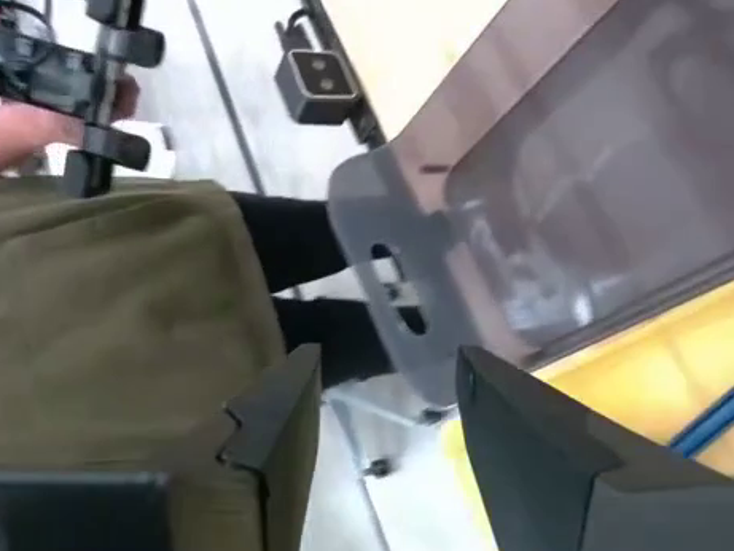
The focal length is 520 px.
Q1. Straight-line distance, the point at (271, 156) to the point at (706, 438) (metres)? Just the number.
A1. 2.159

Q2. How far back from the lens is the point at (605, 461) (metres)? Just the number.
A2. 0.062

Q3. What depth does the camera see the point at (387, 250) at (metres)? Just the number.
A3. 0.296

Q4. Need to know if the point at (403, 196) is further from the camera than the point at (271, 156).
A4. no

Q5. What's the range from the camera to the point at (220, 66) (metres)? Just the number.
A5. 2.502

